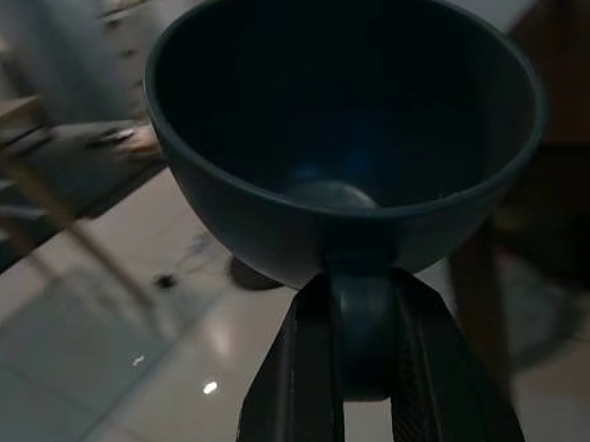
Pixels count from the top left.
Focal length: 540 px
1. So which is further, the spot at pixel (375,203) or the spot at pixel (359,243)? Use a full sentence.
When the spot at pixel (375,203) and the spot at pixel (359,243) are compared by camera distance, the farther is the spot at pixel (375,203).
2. So which is further, the bowl seen at (342,120) or the spot at pixel (244,223)? Use a full sentence.
When the bowl seen at (342,120) and the spot at pixel (244,223) are compared by camera distance, the farther is the bowl seen at (342,120).
3. So which is further, the spot at pixel (296,399) or the spot at pixel (317,240)? Use a full sentence.
When the spot at pixel (296,399) and the spot at pixel (317,240) are compared by camera distance, the farther is the spot at pixel (317,240).
